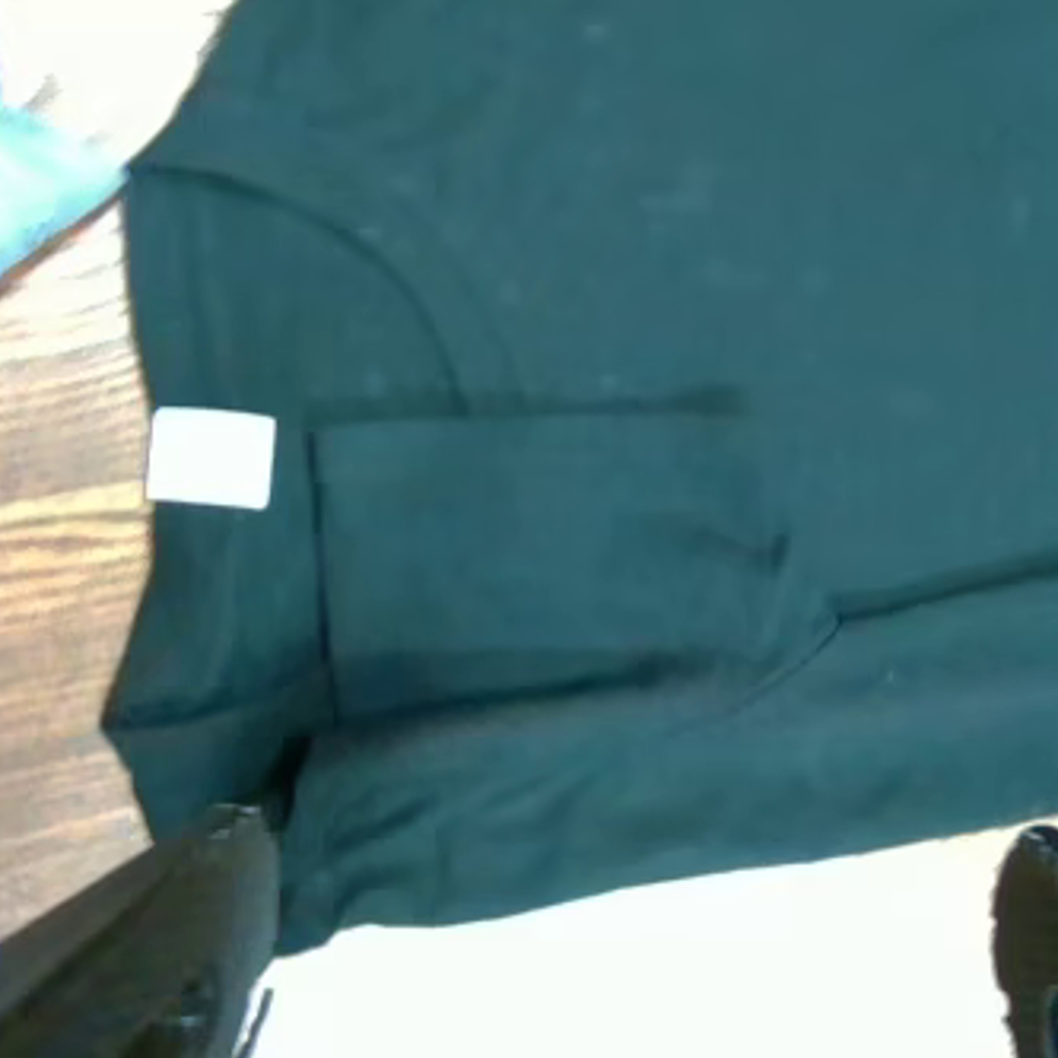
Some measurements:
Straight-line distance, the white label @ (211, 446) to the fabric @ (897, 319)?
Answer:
Measured in 3D, the distance from the white label @ (211, 446) to the fabric @ (897, 319) is 0.243 meters.
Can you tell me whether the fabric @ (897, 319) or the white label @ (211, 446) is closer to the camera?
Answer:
Looking at the fabric @ (897, 319) and the white label @ (211, 446), what sits nearer the lens is the white label.
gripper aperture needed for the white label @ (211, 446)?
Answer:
In reality, the white label @ (211, 446) is 0.035 meters wide.
